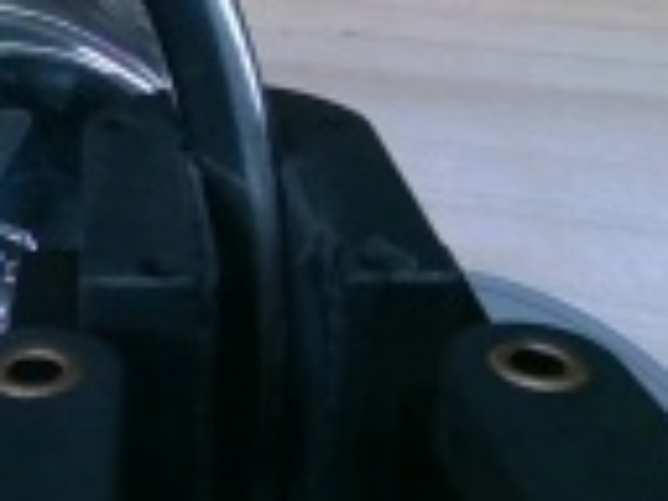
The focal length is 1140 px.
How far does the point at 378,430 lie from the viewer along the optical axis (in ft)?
0.268

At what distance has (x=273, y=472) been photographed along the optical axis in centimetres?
9.0

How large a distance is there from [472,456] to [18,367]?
0.090ft

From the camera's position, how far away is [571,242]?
11.24 inches

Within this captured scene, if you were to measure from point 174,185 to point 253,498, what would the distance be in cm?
2.4

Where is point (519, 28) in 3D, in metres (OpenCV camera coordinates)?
(0.047, -0.059, 0.306)

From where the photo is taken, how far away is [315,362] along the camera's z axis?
0.083 meters

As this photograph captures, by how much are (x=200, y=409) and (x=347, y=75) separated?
0.768 ft

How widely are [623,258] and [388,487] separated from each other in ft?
0.690

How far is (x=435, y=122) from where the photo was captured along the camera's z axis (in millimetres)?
299

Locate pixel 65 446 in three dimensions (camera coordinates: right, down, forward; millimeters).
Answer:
(-15, 11, 63)

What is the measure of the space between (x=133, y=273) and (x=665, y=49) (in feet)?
0.818

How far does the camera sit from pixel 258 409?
8.9cm

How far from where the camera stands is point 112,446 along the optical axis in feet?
0.210

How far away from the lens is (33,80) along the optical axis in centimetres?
15.5

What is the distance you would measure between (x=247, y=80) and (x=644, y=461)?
0.042m

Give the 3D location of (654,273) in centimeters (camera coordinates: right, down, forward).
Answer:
(7.2, 0.4, 28.2)

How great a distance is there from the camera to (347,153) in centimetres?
9.6
